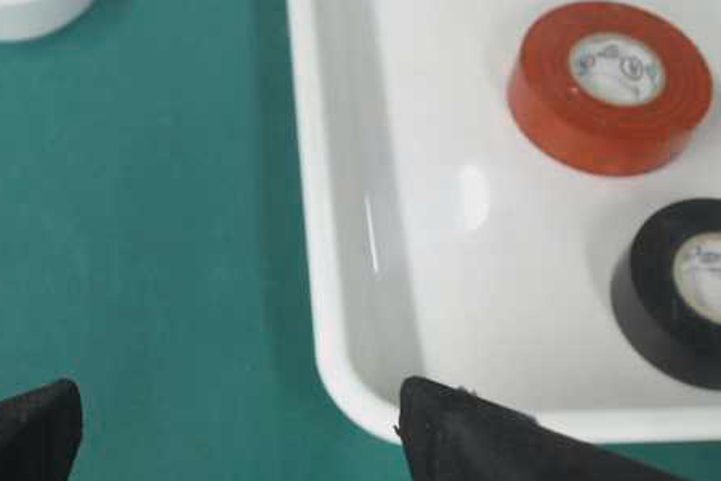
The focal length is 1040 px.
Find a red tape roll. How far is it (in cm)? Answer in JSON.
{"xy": [609, 85], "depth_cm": 38.9}
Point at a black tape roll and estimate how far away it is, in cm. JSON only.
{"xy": [692, 281], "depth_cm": 35.0}
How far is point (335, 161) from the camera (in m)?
0.35
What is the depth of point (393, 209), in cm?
38.1
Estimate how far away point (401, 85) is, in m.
0.41
